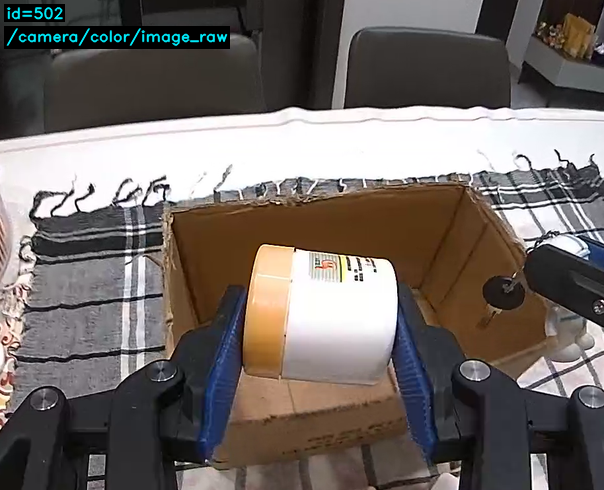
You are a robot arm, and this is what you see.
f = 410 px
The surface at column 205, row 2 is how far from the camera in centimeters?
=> 274.0 centimeters, roughly.
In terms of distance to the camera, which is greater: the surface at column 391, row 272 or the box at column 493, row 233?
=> I'd go with the box at column 493, row 233.
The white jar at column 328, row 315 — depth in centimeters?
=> It's roughly 10.3 centimeters from the lens.
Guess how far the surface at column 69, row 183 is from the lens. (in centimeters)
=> 48.7 centimeters, roughly.
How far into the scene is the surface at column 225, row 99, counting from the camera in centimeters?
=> About 60.4 centimeters.
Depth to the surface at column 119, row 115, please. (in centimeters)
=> About 58.2 centimeters from the camera.
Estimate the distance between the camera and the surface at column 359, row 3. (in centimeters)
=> The depth is 125.4 centimeters.
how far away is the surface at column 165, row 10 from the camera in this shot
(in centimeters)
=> Its depth is about 271.9 centimeters.
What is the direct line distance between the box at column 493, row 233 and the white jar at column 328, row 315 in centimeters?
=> Close to 22.6 centimeters.
